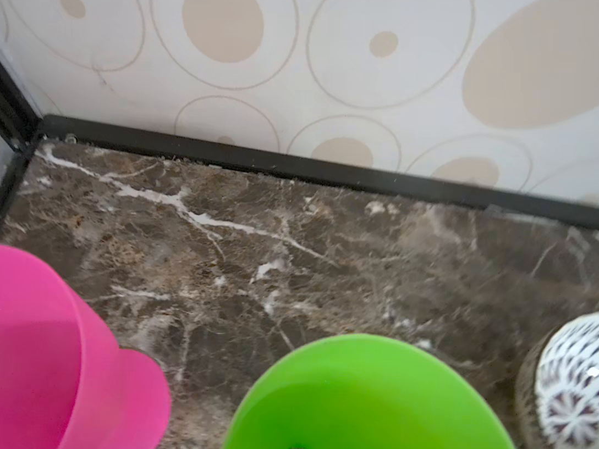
> Distance of the spot at (x=594, y=442) from the lens, in metres? Roughly is fine.
0.26
> what's the real distance the spot at (x=273, y=257) to the spot at (x=225, y=114)
I need it in metres. Roughly is fine.
0.13
> How much distance separates the camera from the spot at (x=505, y=378), in metres? Roughly is fine.
0.28
